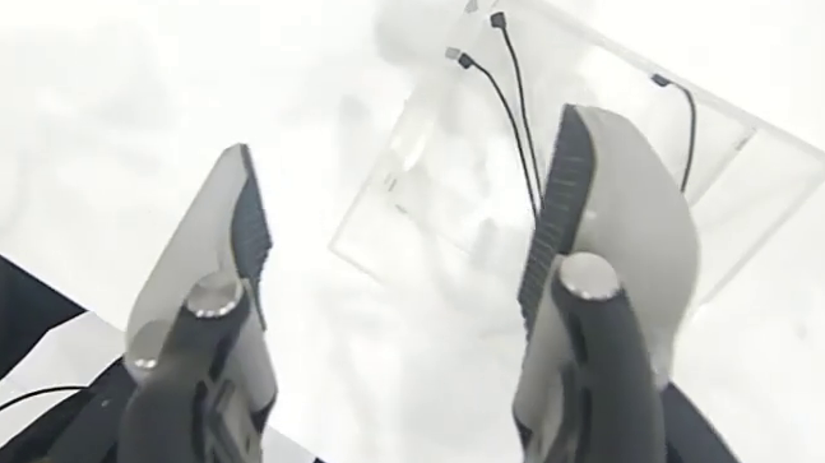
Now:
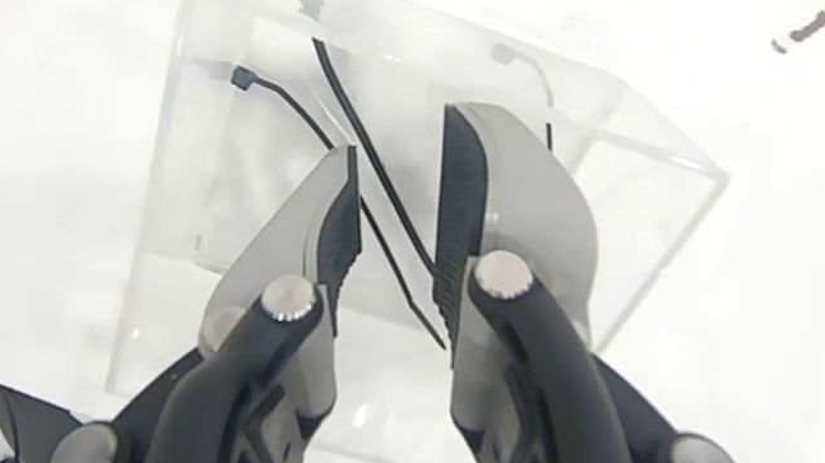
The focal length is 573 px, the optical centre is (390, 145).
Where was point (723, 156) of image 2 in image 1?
out of view
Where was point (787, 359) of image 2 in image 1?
out of view
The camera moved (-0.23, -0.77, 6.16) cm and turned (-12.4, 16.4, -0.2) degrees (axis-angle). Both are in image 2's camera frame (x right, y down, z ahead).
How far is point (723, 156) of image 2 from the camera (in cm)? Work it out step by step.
Match in image 1: out of view, so can't triangulate
Depth by eye ≈ 13.9 cm
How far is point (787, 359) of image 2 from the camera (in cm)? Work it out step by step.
Match in image 1: out of view, so can't triangulate
Depth by eye ≈ 16.7 cm
